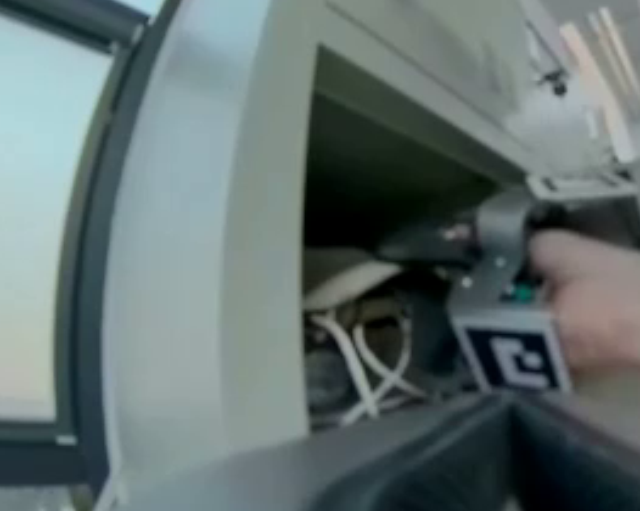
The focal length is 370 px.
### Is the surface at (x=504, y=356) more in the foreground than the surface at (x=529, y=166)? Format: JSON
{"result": true}

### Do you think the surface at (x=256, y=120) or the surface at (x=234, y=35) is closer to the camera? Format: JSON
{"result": "surface at (x=256, y=120)"}

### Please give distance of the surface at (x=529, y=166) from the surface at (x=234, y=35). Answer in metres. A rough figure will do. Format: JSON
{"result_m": 0.27}

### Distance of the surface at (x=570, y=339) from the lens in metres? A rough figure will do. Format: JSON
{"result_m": 0.14}

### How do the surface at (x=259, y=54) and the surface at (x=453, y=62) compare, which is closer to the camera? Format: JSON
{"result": "surface at (x=259, y=54)"}

